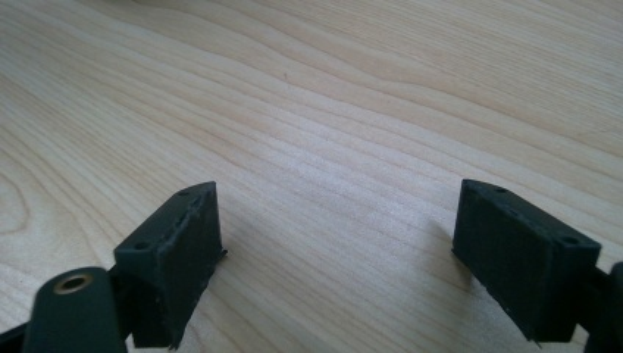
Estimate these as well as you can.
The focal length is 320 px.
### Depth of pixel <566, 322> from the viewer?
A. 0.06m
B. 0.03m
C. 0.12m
A

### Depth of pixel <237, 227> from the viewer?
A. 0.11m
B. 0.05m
A

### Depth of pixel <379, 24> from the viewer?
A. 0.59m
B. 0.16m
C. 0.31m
B

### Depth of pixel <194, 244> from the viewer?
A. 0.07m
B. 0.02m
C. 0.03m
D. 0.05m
A

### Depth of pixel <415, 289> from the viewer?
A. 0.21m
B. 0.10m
B

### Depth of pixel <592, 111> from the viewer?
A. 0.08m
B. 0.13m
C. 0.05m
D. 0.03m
B

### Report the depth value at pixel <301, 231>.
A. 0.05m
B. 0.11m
B

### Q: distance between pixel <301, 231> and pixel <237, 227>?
0.02m

